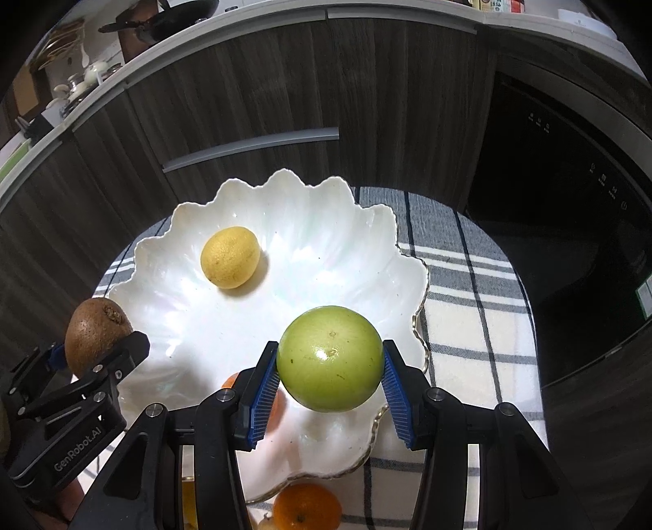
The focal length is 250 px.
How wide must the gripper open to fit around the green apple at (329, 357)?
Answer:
I'd estimate 4.3 centimetres.
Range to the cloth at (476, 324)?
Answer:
The cloth at (476, 324) sits about 20.1 centimetres away.
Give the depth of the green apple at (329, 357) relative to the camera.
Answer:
8.8 centimetres.
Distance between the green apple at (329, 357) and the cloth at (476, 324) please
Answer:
Estimated: 17.6 centimetres.
